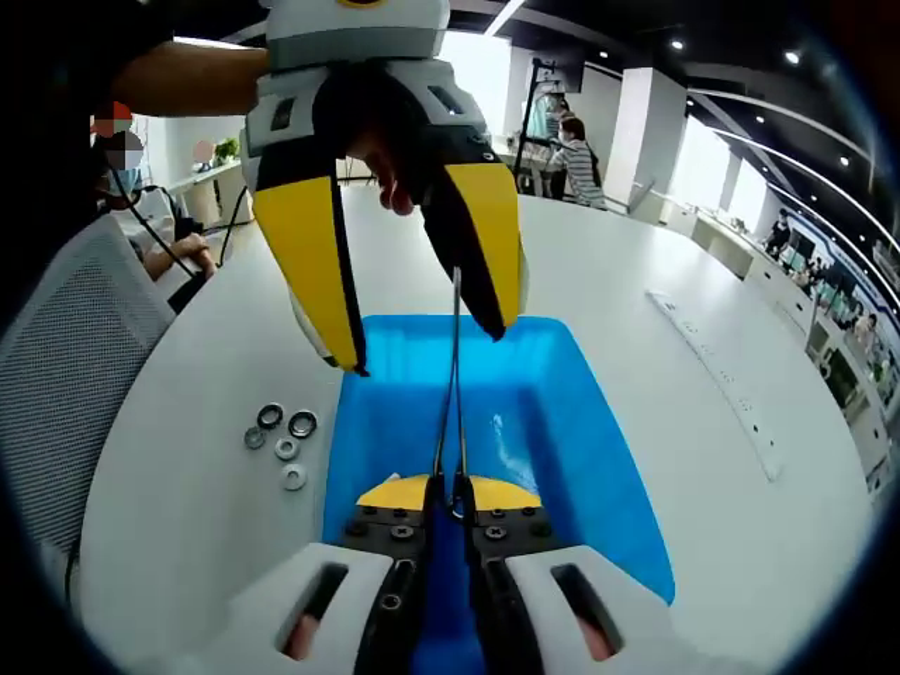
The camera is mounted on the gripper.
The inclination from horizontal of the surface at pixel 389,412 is 4°.
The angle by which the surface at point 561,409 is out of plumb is 9°.
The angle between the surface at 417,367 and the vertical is 7°.
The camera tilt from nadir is 50°.
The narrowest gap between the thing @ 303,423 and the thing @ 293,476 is 0.8in.
